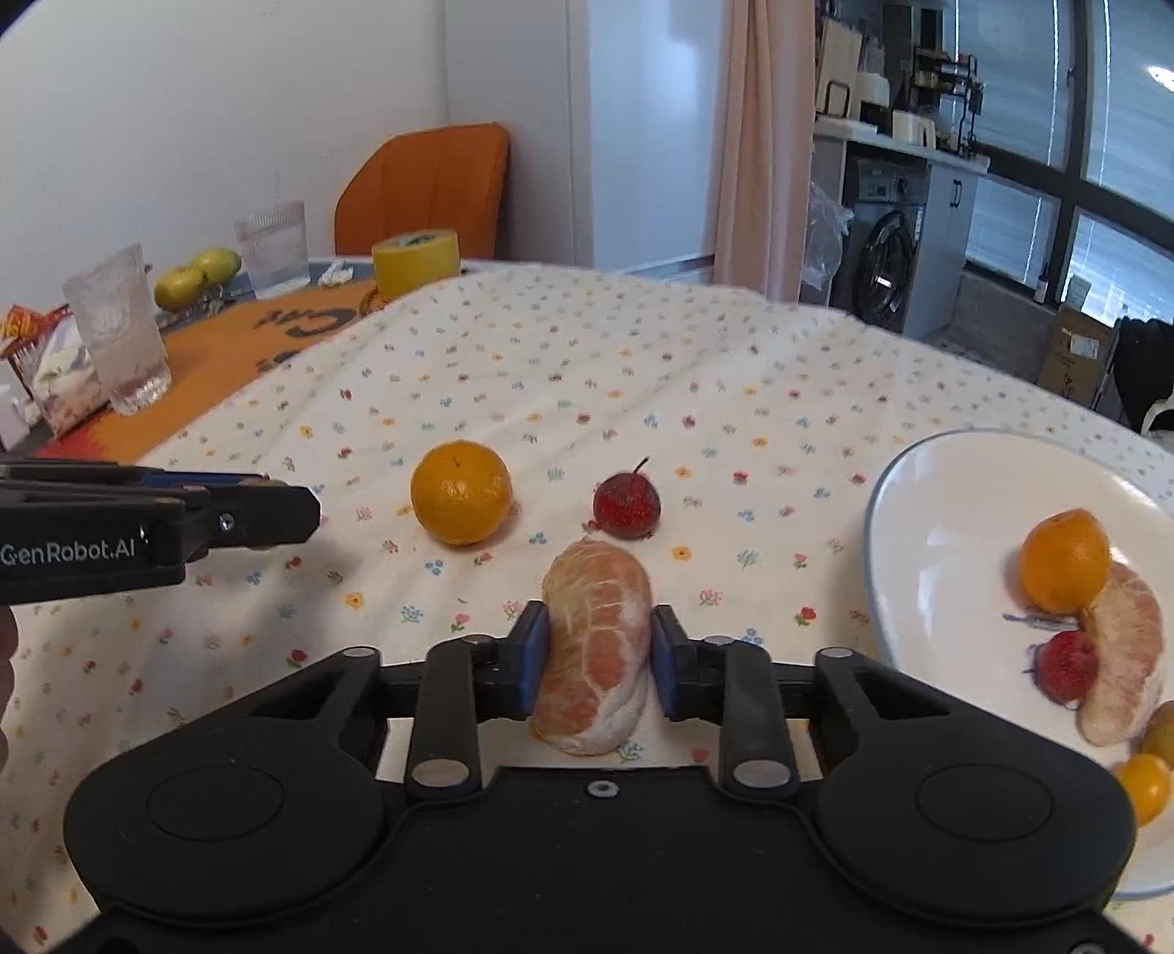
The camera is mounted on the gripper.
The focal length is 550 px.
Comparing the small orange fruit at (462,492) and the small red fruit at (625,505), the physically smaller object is the small red fruit.
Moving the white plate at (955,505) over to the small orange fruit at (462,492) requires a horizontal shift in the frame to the left.
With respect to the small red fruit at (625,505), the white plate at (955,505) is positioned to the right in the frame.
